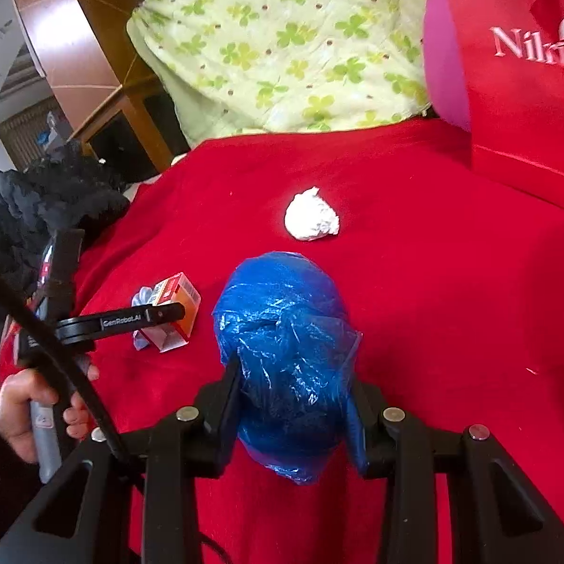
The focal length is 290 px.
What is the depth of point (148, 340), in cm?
28.9
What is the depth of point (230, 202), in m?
0.537
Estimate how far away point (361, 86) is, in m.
0.674
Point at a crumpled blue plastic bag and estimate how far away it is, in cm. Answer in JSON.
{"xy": [282, 327], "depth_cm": 11.3}
